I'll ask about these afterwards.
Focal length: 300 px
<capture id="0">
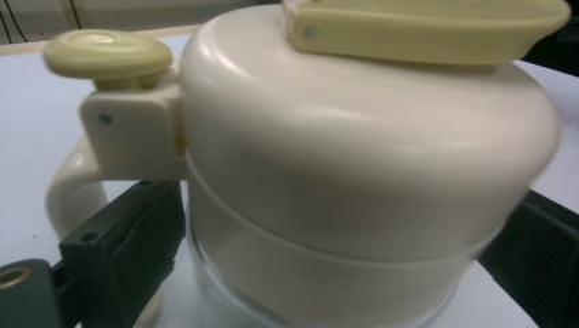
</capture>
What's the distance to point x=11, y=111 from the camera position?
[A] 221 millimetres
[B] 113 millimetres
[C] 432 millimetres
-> A
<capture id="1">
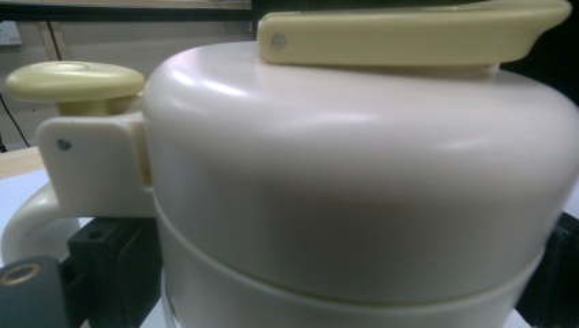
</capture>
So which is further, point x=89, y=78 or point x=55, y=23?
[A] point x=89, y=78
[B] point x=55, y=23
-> B
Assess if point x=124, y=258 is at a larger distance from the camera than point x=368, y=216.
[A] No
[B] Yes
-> B
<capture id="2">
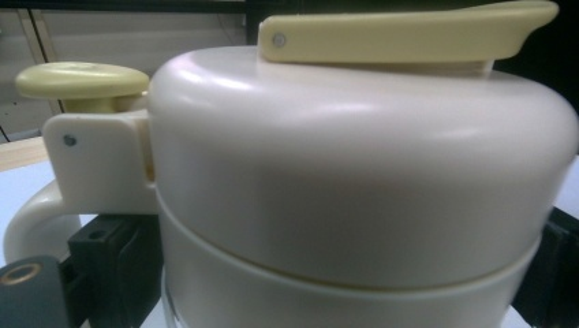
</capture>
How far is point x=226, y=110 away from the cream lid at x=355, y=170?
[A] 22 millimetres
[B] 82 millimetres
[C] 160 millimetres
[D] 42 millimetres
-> A
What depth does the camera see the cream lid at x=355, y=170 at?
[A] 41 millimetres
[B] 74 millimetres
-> A
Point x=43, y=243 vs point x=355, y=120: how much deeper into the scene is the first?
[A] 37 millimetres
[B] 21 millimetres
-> A
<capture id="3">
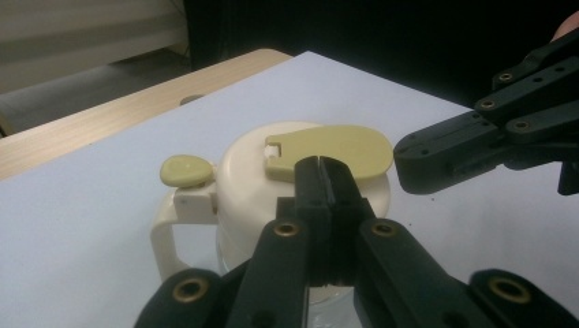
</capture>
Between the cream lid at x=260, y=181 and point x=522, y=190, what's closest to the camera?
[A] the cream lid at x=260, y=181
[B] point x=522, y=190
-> A
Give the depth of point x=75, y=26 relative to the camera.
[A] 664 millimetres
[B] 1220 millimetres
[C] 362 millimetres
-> B
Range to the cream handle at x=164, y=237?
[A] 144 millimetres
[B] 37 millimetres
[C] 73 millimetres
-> A
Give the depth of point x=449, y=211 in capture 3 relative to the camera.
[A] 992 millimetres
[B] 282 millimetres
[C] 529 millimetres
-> B
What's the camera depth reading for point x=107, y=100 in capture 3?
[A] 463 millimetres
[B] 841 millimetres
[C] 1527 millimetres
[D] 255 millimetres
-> C
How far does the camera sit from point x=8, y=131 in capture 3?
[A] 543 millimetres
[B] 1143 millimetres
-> B
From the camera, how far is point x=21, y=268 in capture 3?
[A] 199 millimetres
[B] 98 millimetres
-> A
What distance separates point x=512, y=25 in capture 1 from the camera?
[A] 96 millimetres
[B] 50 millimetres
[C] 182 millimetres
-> B
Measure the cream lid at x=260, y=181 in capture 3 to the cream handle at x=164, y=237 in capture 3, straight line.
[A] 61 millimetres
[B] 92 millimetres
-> A
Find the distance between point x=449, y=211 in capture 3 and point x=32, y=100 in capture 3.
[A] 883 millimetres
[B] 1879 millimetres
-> B
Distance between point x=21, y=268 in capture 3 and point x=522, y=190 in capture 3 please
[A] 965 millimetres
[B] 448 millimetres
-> B
